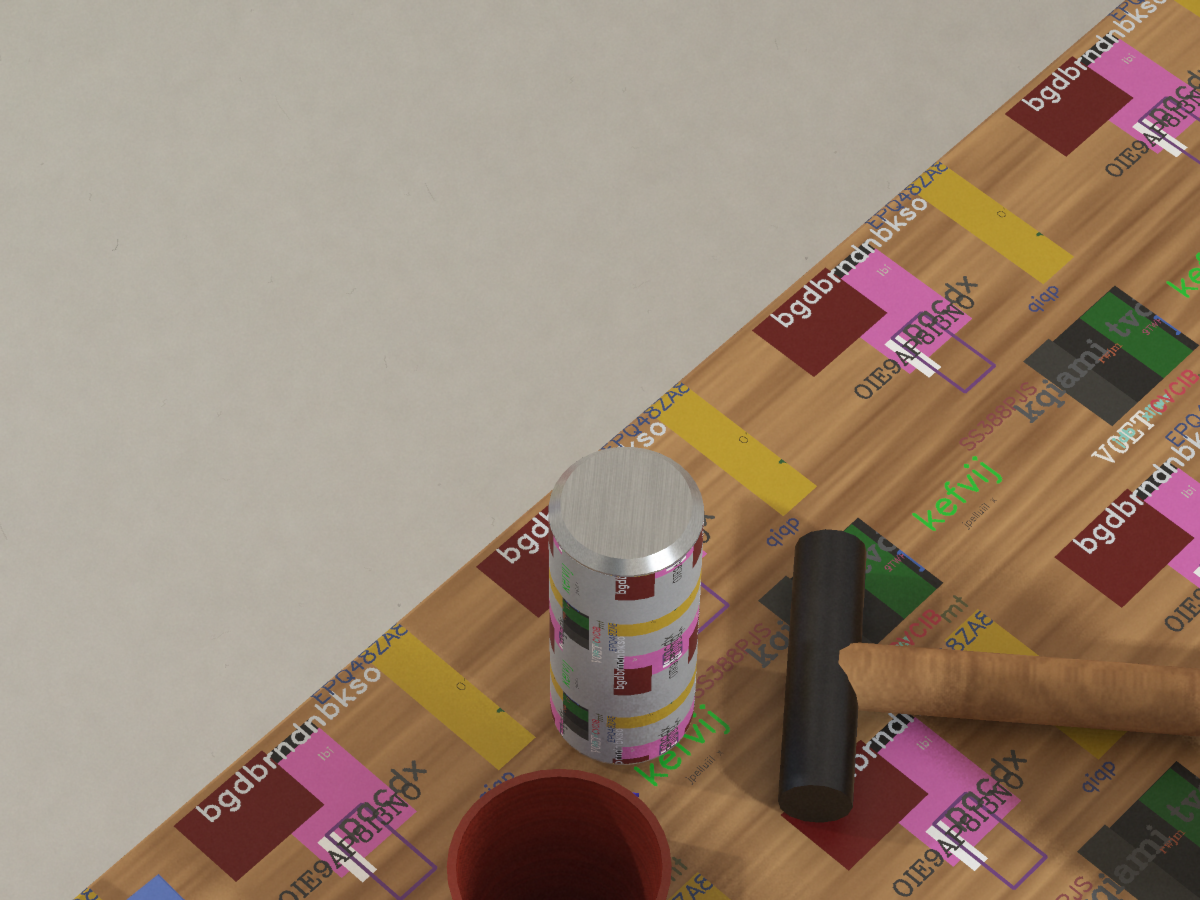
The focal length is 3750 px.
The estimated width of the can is 5 cm.
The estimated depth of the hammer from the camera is 136 cm.
